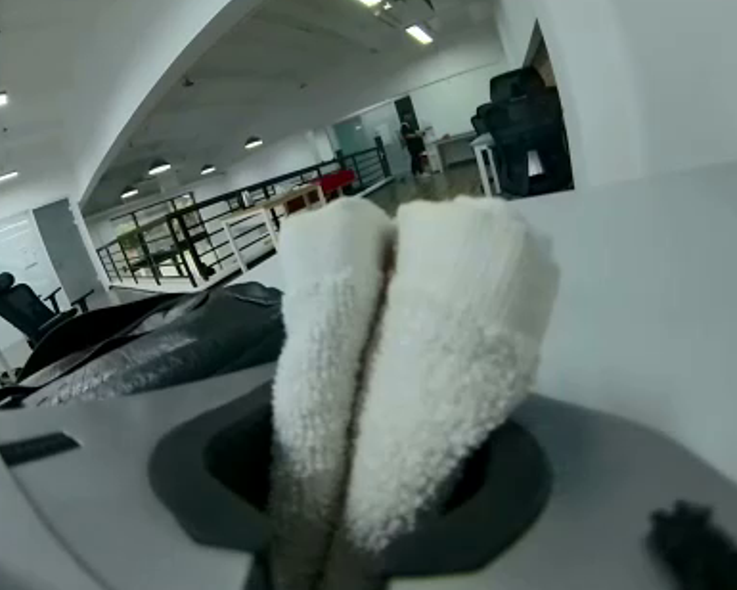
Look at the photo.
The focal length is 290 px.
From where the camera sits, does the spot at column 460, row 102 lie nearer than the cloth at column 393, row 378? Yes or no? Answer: No
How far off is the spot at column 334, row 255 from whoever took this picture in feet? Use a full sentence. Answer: Seen from the camera, the spot at column 334, row 255 lies at a depth of 0.2 feet.
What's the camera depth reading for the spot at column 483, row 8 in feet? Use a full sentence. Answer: The scene depth at the spot at column 483, row 8 is 10.8 feet.
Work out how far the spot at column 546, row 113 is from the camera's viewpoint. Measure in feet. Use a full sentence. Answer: From where the picture was taken, the spot at column 546, row 113 is about 4.3 feet away.
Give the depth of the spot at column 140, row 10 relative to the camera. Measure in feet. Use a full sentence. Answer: The z-distance from the camera to the spot at column 140, row 10 is 4.4 feet.
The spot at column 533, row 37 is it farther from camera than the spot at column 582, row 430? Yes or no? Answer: Yes
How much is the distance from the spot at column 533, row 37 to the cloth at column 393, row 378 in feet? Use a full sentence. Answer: Measured point to point, the spot at column 533, row 37 and the cloth at column 393, row 378 are 8.2 feet apart.
